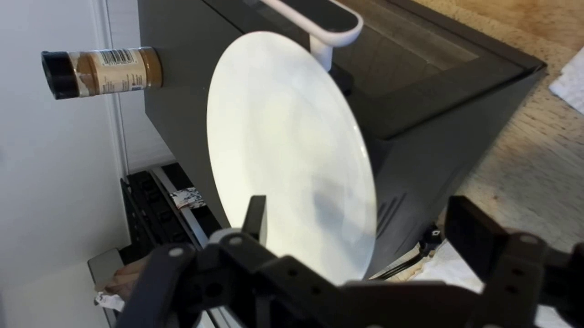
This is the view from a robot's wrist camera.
**Question:** Of the plate at (287, 127) and the spice jar at (114, 70), which has the smaller depth?
**Answer:** The plate

**Question:** In the real world, how wide is the spice jar at (114, 70), in centimeters?
**Answer:** 4 cm

**Question:** Please give distance of the plate at (287, 127) from the spice jar at (114, 70). Measure in centimeters.
**Answer:** 24 cm

